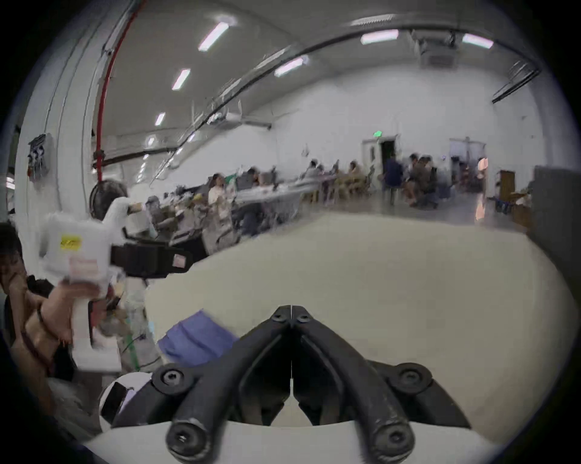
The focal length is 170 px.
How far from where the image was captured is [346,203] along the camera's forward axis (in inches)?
181.31

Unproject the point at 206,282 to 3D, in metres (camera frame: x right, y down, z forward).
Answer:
(-0.366, 0.223, 0.677)

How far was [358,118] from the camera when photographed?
560.2cm

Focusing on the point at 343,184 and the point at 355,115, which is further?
the point at 355,115

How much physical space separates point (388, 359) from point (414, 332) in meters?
0.109

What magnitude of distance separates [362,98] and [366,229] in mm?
7156

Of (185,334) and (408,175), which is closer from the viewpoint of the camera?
(185,334)

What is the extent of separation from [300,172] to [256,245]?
7.727 m

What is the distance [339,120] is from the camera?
609.1 centimetres

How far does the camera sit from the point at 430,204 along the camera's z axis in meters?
3.271

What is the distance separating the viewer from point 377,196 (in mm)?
4998

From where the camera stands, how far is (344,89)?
534.6 centimetres

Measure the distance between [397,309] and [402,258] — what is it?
317 mm

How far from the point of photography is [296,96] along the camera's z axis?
21.829 ft

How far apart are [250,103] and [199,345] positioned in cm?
1020.1

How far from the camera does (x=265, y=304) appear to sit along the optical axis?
1.694 feet

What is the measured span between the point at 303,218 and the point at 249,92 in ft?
27.003

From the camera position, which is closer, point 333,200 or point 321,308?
point 321,308

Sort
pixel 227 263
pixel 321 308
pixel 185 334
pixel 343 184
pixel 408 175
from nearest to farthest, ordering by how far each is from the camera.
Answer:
pixel 185 334, pixel 321 308, pixel 227 263, pixel 408 175, pixel 343 184

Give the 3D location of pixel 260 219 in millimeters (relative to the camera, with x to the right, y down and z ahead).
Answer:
(-445, -192, 2575)

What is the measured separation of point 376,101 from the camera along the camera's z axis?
486.1cm

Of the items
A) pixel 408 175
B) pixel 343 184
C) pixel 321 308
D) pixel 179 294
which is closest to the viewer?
pixel 321 308

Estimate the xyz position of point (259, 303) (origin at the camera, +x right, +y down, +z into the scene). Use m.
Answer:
(-0.102, 0.233, 0.524)
